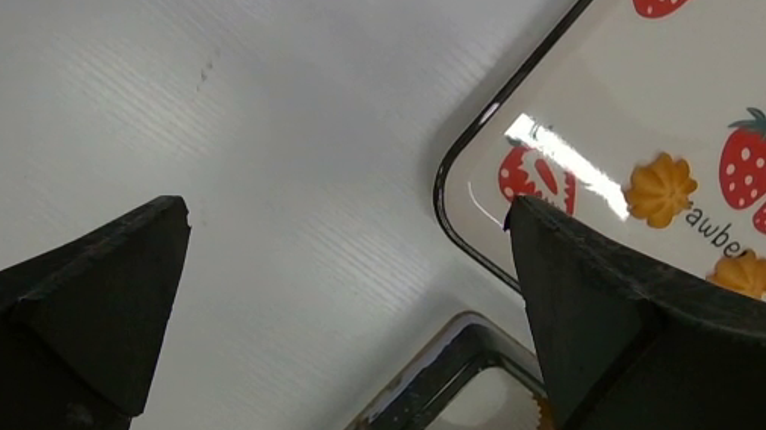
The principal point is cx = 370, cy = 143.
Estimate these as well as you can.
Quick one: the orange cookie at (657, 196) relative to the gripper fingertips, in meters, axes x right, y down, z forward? [0.180, 0.016, 0.207]
